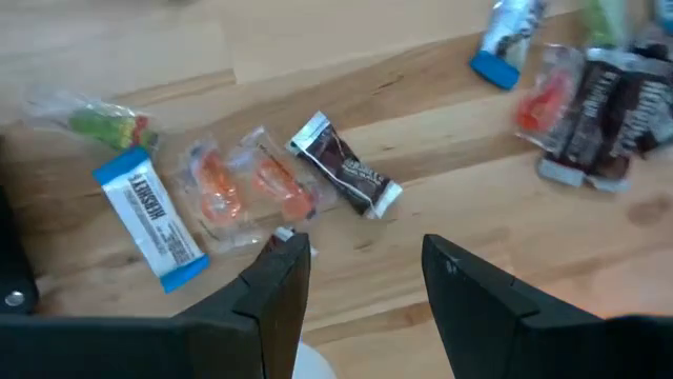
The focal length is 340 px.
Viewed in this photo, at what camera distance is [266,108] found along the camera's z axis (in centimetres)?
22.7

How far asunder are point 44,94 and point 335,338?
25.7 centimetres

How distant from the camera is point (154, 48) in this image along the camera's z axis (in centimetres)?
21.9

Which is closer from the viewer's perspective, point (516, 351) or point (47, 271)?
point (516, 351)

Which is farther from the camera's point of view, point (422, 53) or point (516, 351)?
point (422, 53)

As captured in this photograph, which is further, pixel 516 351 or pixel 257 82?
pixel 257 82

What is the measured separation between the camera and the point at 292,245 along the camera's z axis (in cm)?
9.4

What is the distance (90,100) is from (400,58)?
0.206 m

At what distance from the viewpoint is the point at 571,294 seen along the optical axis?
25.6 cm

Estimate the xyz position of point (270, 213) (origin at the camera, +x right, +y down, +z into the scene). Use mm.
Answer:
(-47, 14, 235)

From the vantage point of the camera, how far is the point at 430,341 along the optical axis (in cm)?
25.4

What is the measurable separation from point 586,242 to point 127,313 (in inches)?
13.31

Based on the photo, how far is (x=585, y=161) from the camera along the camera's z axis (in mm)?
234

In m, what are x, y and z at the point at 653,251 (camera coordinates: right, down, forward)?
(0.238, 0.044, 0.255)

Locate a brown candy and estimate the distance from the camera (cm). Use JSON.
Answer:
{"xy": [347, 173], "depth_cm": 22.5}

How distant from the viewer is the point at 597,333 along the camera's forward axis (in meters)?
0.044

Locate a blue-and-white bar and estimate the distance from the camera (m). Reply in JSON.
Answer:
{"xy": [153, 215], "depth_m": 0.214}

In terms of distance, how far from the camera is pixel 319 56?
0.740 ft

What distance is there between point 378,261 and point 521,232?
10.7cm
